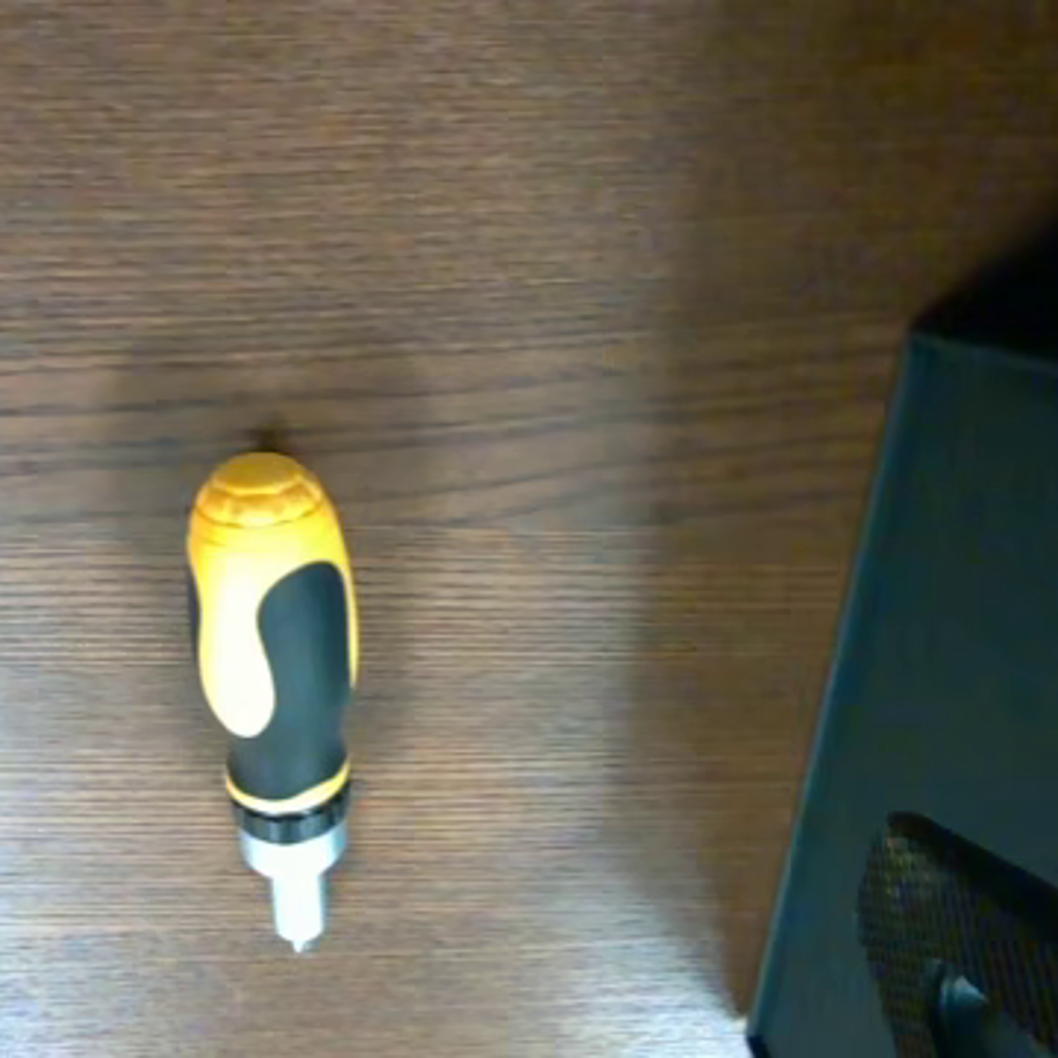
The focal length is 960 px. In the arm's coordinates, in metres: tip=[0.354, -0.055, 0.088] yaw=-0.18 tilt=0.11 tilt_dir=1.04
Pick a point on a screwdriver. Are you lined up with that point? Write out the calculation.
Screwdriver: pixel (268, 556)
Going straight down, the gripper lands at: (394, 527)
Error right in the picture ≈ -0.020 m
Error up in the picture ≈ 0.006 m (measured parallel to the ground, though from here the point appears below the landing spot)
Picture right, in the arm's axes = (cos(yaw), sin(yaw)) = (cos(-0.18), sin(-0.18)) = (0.984, -0.179)
Picture up, in the arm's axes = (-sin(yaw), cos(yaw)) = (0.179, 0.984)
Move = error right × picture right + error up × picture up = -0.020 × (0.984, -0.179) + 0.006 × (0.179, 0.984) = (-0.019, 0.009) m
Target = tip + move = (0.354, -0.055) + (-0.019, 0.009) = (0.335, -0.046) m
Distance to move = √((-0.019)² + 0.009²) = 0.021 m
Lined up (within 0.02 m)? 0.021 ≥ 0.02, so no
